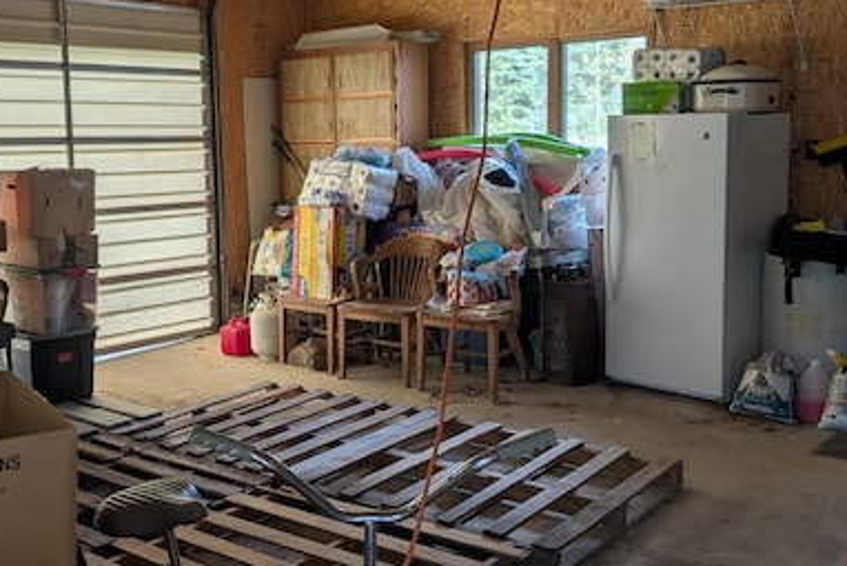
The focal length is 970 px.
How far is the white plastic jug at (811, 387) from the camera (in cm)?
512.1
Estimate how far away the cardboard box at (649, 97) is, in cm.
560.9
